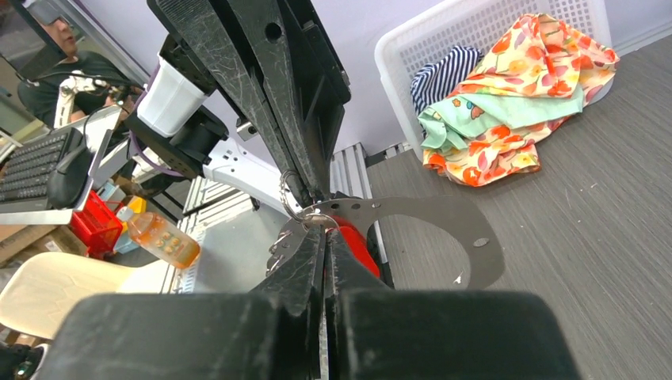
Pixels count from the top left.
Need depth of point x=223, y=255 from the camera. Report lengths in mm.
820 mm
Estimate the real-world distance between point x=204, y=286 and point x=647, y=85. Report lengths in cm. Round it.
93 cm
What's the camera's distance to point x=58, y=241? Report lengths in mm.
2467 mm
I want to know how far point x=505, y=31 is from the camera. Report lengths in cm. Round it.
62 cm
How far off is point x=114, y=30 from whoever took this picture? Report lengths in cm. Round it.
60 cm
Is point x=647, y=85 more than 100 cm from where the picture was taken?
nope
